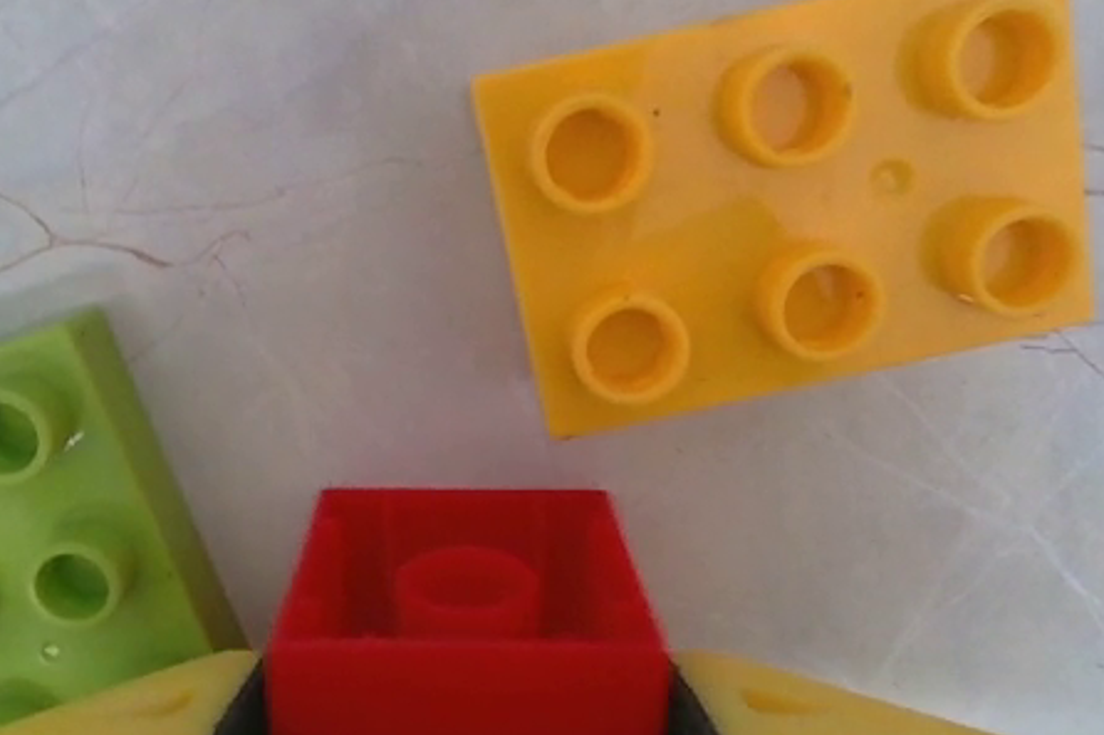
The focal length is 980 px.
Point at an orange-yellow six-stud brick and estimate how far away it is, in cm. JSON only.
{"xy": [788, 184], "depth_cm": 7.9}
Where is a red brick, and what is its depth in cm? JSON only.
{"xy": [466, 704], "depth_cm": 7.5}
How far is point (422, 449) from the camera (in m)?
0.104
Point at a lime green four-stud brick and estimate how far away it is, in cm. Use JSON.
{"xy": [13, 520], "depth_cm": 9.5}
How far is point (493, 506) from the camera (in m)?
0.100
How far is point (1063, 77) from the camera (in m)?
0.076
